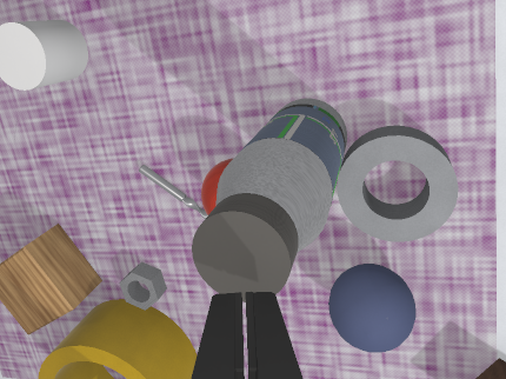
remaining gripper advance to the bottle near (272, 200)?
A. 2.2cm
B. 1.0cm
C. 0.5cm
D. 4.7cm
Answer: A. 2.2cm
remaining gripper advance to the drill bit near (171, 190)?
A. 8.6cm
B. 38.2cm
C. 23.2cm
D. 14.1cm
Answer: D. 14.1cm
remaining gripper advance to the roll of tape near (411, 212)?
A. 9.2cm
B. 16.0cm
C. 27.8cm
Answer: A. 9.2cm
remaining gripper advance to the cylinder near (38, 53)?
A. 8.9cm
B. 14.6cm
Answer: B. 14.6cm
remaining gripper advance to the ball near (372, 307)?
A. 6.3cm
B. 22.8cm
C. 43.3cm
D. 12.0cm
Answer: A. 6.3cm
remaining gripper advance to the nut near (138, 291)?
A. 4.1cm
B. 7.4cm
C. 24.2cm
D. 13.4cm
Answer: D. 13.4cm
